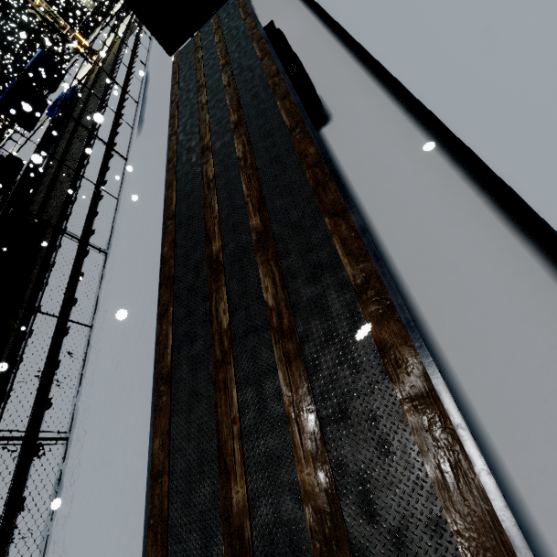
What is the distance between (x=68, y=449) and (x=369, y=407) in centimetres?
552

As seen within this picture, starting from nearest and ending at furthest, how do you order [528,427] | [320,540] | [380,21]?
[320,540] < [528,427] < [380,21]

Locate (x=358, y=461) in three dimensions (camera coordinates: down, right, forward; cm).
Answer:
(93, 41, 147)

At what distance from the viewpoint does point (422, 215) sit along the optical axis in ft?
11.8

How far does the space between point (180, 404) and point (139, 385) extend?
3142 mm

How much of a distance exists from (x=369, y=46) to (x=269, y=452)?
239 inches

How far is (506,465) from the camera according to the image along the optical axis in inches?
90.7

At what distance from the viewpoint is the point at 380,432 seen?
4.85ft

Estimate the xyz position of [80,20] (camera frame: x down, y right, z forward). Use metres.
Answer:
(-45.40, -34.75, 52.16)

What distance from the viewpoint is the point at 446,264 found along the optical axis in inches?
126

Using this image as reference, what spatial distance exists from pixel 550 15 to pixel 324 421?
4.99 m

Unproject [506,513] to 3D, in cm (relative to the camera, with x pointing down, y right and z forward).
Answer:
(92, 89, 113)

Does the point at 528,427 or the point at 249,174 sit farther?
the point at 249,174

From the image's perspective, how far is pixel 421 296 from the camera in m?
3.20

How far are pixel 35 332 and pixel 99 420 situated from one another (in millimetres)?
4318

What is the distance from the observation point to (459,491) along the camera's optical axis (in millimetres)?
1219

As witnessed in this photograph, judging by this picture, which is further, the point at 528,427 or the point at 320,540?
the point at 528,427

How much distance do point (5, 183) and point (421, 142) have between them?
2130cm

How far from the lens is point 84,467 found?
4.49 metres

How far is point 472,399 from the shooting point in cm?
259

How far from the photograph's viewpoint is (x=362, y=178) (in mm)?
4368

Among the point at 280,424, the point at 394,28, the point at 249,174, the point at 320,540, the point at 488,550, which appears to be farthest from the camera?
the point at 394,28

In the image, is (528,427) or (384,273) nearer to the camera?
(384,273)
